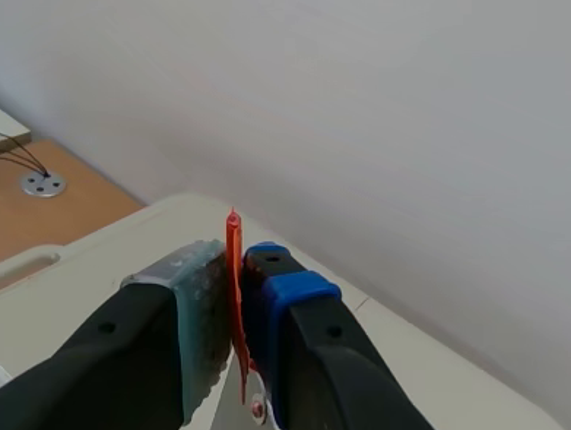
1. Estimate depth: the surface at (383, 426). Tell me briefly.
Along the camera's viewing axis, the surface at (383, 426) is 6.6 centimeters out.
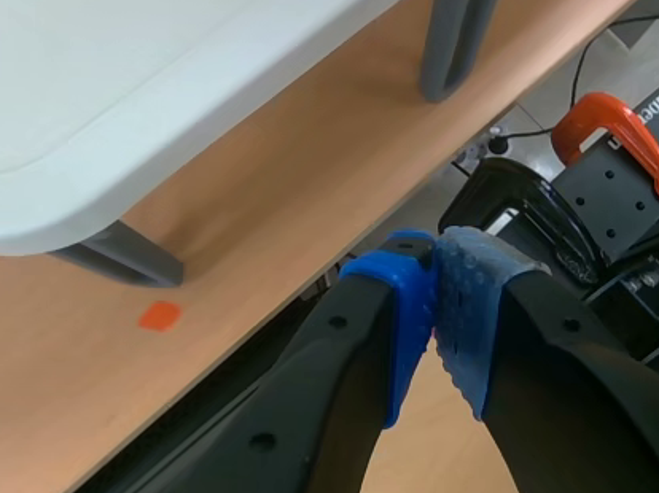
2. Estimate depth: the surface at (516, 434). Tell me briefly.
Along the camera's viewing axis, the surface at (516, 434) is 10.1 centimeters out.
